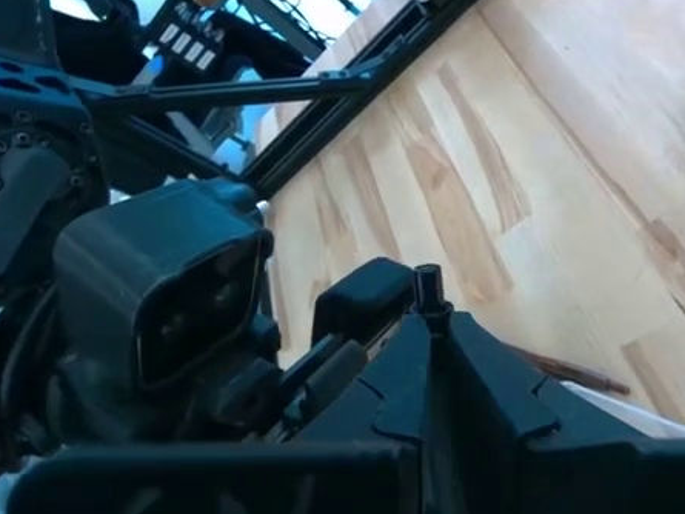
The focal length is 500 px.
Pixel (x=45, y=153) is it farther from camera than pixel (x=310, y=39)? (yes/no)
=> No.
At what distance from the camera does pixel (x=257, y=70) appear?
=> 70.8 in.
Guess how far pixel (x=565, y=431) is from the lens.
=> 2.3 in.
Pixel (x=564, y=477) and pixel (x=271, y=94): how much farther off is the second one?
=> 21.4 in.
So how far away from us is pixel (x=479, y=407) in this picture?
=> 3.0 in.
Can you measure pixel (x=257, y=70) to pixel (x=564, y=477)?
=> 74.9 in.
